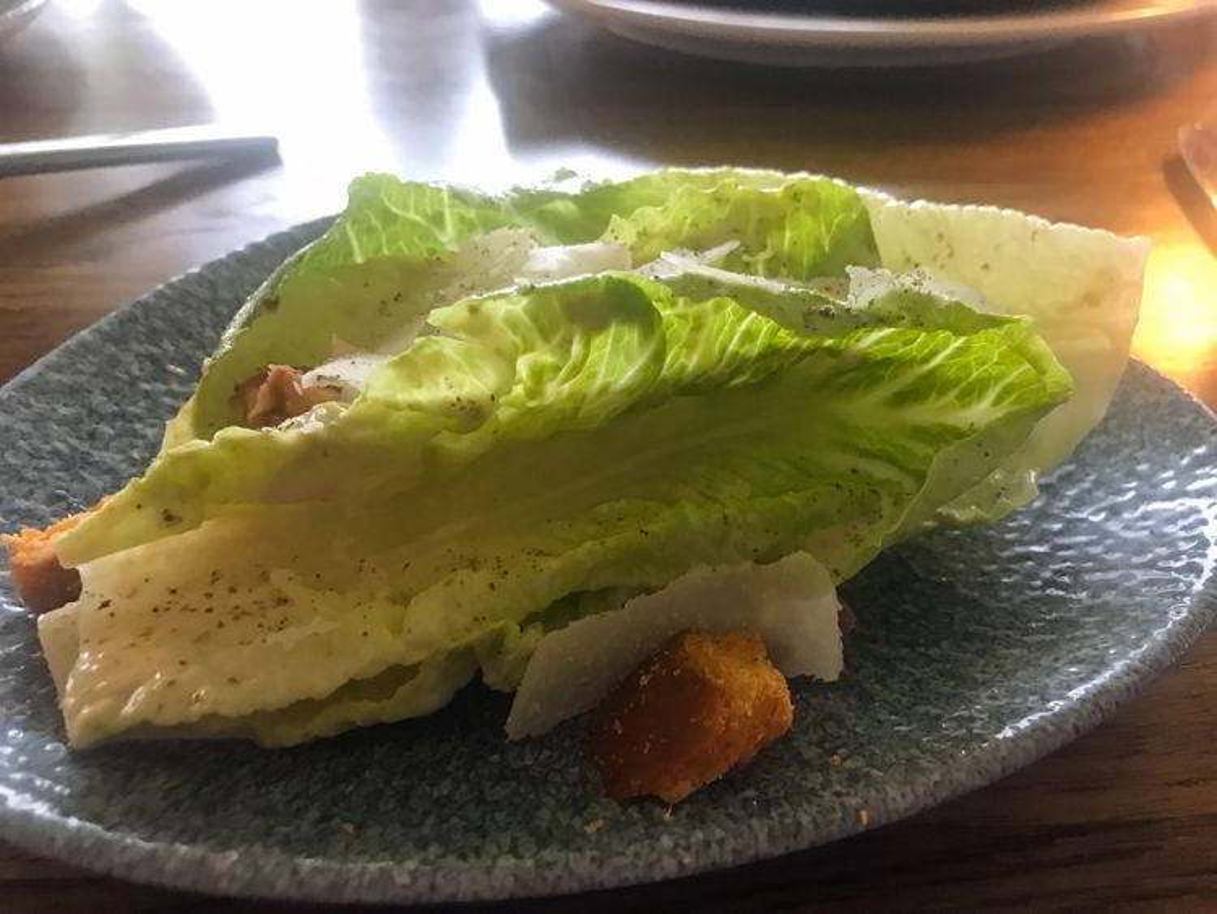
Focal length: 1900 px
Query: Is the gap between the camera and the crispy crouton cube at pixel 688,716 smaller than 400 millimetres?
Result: yes
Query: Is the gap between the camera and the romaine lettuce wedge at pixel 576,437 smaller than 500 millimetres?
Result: yes
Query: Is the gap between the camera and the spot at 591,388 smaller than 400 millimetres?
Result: yes
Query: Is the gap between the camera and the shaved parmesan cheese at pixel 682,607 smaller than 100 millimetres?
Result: no
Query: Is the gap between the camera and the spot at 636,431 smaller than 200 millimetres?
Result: no
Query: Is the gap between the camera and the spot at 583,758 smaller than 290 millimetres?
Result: yes
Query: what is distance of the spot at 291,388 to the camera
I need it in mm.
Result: The depth is 257 millimetres.
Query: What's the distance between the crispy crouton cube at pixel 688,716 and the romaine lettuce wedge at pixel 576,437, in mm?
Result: Around 42 millimetres, point to point.
